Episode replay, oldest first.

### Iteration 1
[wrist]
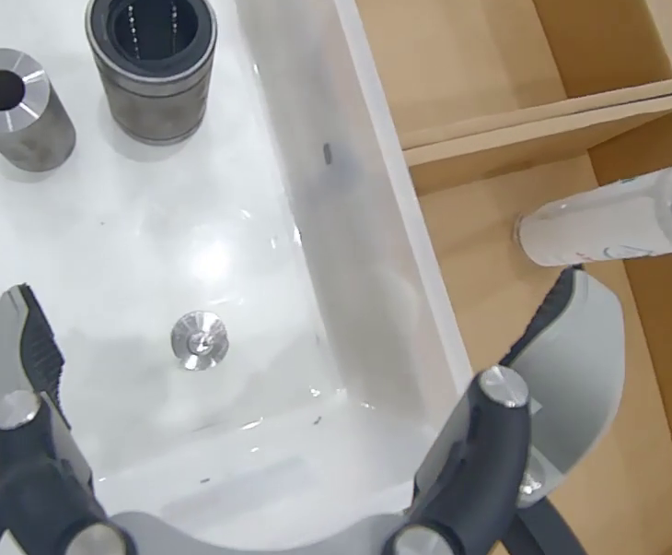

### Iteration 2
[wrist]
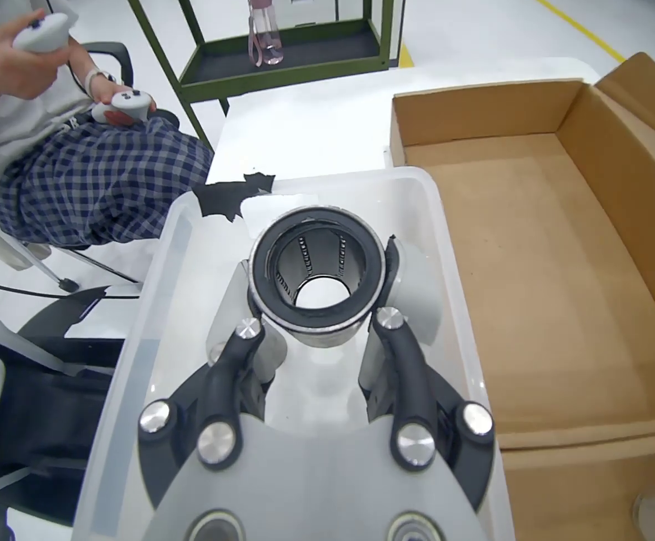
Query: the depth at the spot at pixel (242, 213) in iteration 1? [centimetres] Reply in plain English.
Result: Along the camera's viewing axis, the spot at pixel (242, 213) in iteration 1 is 24.1 cm out.
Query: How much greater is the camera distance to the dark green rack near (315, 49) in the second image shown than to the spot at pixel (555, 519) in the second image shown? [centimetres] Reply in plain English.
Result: Taking the spot at pixel (555, 519) in the second image shown as the reference, the dark green rack near (315, 49) in the second image shown is farther away by 73.1 cm.
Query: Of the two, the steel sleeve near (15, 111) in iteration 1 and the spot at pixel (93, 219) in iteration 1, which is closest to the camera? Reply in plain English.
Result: Of the spot at pixel (93, 219) in iteration 1 and the steel sleeve near (15, 111) in iteration 1, the one nearer the lens is the steel sleeve near (15, 111) in iteration 1.
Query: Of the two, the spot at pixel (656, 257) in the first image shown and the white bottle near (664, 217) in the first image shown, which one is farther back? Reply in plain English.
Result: Measured from the camera, the farther of the spot at pixel (656, 257) in the first image shown and the white bottle near (664, 217) in the first image shown is the spot at pixel (656, 257) in the first image shown.
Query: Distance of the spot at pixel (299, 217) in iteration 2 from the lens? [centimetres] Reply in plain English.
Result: The estimated depth of the spot at pixel (299, 217) in iteration 2 from the camera is 11.3 cm.
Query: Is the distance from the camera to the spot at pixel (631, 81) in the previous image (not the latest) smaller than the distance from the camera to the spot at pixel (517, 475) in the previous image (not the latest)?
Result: No
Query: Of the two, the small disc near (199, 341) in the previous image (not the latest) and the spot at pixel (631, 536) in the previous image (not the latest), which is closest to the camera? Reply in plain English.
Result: When the small disc near (199, 341) in the previous image (not the latest) and the spot at pixel (631, 536) in the previous image (not the latest) are compared by distance to the camera, the closer is the small disc near (199, 341) in the previous image (not the latest).
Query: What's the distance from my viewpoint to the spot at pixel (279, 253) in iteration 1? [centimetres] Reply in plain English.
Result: Seen from the camera, the spot at pixel (279, 253) in iteration 1 lies at a depth of 24.6 cm.
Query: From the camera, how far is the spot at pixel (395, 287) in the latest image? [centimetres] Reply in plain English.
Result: The spot at pixel (395, 287) in the latest image is at a depth of 10.0 cm.
